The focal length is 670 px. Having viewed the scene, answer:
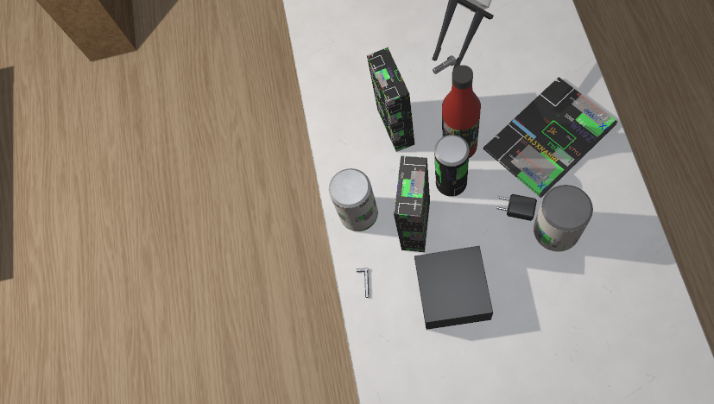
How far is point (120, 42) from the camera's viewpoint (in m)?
2.179

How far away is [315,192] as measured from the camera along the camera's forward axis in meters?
1.965

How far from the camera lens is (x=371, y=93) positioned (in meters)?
1.226

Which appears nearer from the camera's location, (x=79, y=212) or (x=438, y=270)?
(x=438, y=270)

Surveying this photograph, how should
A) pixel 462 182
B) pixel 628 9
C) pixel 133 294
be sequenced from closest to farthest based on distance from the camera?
pixel 462 182
pixel 133 294
pixel 628 9

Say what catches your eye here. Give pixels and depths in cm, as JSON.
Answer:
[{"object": "bottle", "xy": [462, 109], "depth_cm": 100.7}, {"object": "can", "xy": [451, 165], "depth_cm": 101.3}, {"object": "charger", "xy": [520, 206], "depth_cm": 109.1}]

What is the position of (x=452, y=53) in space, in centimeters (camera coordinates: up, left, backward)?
(27.5, -17.7, -123.6)

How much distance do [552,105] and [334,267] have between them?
1.539 ft

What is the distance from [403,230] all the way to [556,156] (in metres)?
0.314

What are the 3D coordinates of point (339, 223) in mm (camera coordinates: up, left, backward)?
(-36, 29, -1143)

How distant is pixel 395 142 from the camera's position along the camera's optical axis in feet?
3.756

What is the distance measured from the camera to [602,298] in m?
1.042

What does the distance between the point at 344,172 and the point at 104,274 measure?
1.190 meters

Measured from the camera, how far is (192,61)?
218.9cm

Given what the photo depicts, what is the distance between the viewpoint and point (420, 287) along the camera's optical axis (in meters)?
1.028

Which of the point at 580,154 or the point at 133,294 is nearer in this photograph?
the point at 580,154

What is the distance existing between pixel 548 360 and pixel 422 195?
327mm

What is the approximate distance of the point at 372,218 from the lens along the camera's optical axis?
1107 mm
